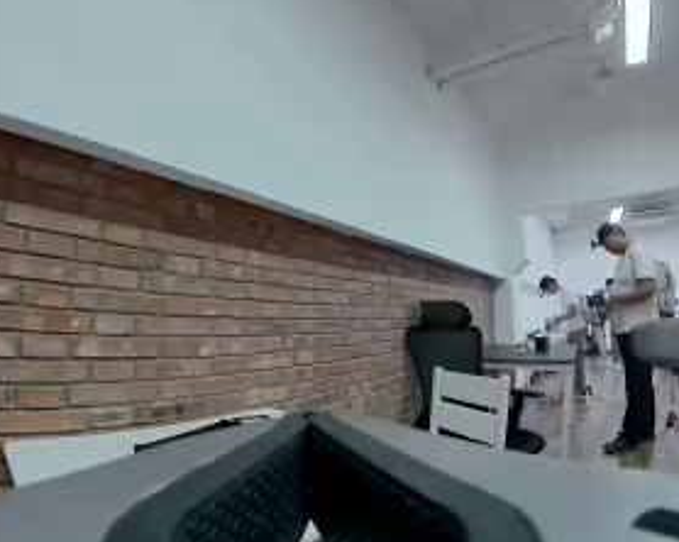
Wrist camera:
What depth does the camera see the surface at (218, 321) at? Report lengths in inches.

Around 42.6 inches.

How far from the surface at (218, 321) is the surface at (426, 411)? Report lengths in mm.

Around 1263 millimeters, point to point.

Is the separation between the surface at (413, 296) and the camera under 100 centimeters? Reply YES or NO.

NO

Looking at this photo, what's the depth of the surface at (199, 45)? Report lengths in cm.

Looks like 88.4 centimeters.

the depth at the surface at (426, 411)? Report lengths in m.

1.863 meters.

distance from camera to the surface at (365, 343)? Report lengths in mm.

Close to 1717 millimeters.

